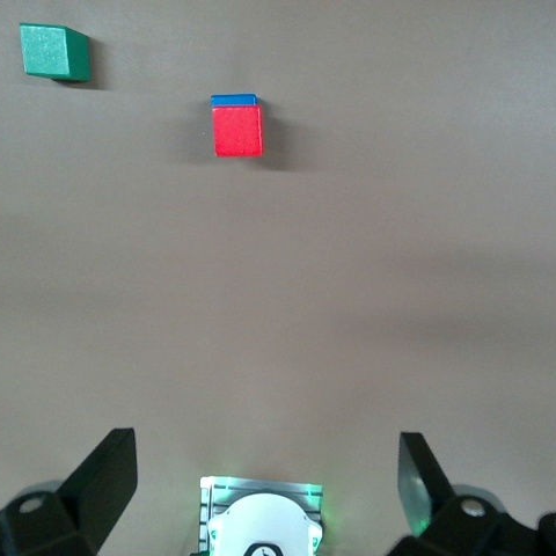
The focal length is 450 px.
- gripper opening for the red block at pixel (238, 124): 2.0 inches
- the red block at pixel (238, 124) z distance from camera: 18.5 inches
